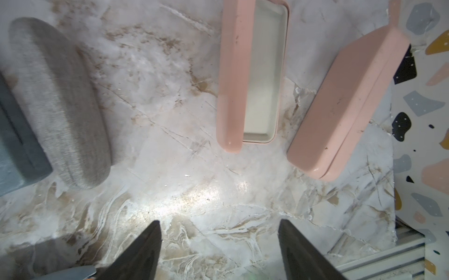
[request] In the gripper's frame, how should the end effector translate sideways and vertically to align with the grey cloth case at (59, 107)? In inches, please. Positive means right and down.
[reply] [-5.9, -1.9]
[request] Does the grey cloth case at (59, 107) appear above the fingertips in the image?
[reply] yes
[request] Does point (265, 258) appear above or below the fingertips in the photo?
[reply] below
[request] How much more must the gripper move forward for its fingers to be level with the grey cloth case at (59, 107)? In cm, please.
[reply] 7.8
